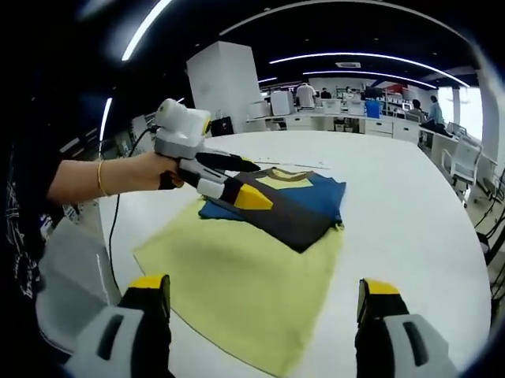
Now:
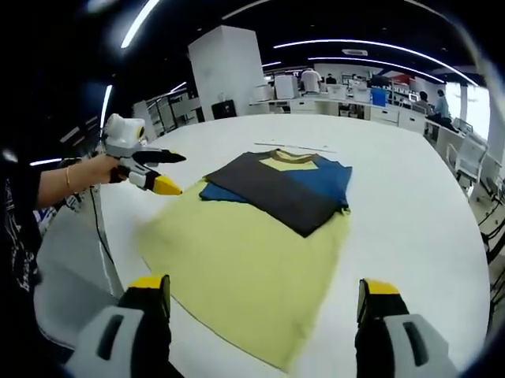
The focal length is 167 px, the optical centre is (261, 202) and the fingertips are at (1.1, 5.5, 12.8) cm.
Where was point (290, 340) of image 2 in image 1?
[287, 350]
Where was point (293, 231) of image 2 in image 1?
[289, 248]
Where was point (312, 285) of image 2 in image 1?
[308, 297]
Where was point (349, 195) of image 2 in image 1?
[342, 210]
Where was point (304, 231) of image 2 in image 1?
[299, 248]
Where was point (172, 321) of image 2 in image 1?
[172, 324]
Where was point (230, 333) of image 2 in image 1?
[228, 344]
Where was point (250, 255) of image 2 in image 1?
[248, 271]
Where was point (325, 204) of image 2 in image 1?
[320, 220]
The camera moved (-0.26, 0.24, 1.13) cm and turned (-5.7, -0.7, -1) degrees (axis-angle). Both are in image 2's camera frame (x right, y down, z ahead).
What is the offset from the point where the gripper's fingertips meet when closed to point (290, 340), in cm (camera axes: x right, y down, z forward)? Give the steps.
In image 1: (287, 350)
Lens distortion: too large to triangulate
Depth by eye ≈ 12.2 cm
Right of the camera ≈ 2.9 cm
Down from the camera ≈ 13.9 cm
From the fingertips = (right, down, depth) - fingertips = (2.9, 13.9, 12.2) - (1.1, 5.5, 12.8) = (1.8, 8.4, -0.6) cm
Between the fingers? no
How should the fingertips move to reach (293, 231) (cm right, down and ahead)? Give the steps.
In image 1: (289, 248)
Lens distortion: small
Corrected for the turn = (289, 248) rotated by (5.7, 0.7, 1) degrees = (290, 231)
Shift in x = 290 - 293 = -3 px, too small to triangulate
Depth by eye ≈ 23.9 cm
Right of the camera ≈ 4.8 cm
Down from the camera ≈ 4.4 cm
From the fingertips = (right, down, depth) - fingertips = (4.8, 4.4, 23.9) - (1.1, 5.5, 12.8) = (3.7, -1.1, 11.1) cm
Between the fingers? no
